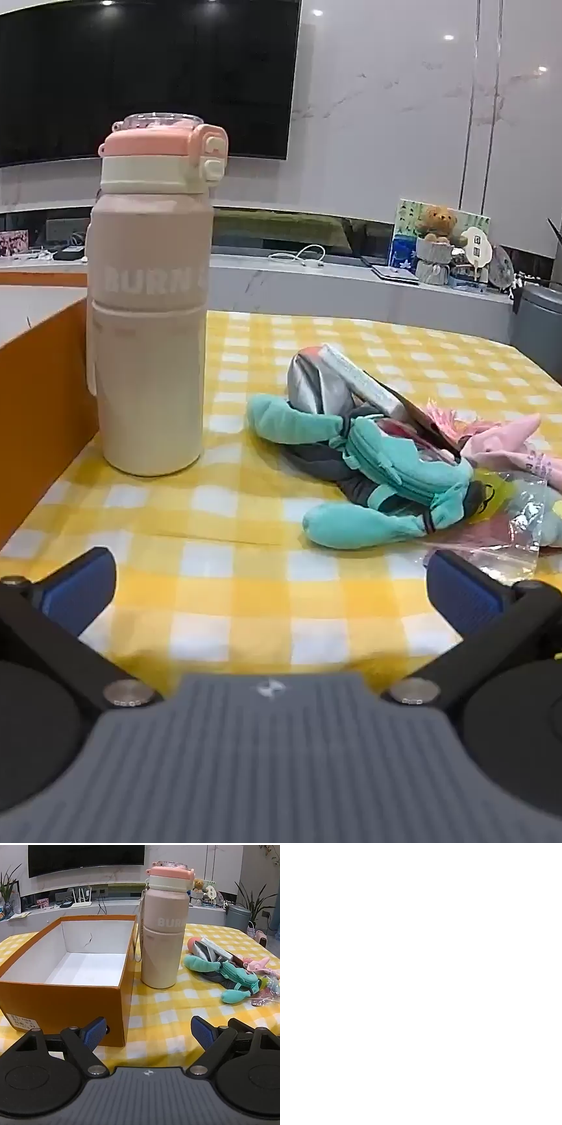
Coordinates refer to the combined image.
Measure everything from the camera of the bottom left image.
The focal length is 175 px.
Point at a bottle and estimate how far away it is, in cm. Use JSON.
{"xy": [164, 927], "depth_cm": 27.2}
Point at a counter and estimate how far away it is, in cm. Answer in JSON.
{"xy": [166, 1009], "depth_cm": 30.3}
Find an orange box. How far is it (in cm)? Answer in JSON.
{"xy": [66, 971], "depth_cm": 37.5}
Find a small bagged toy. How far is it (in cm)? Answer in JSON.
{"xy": [273, 988], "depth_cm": 32.4}
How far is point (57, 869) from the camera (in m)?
1.211
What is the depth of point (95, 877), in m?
1.414
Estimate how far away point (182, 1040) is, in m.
0.252
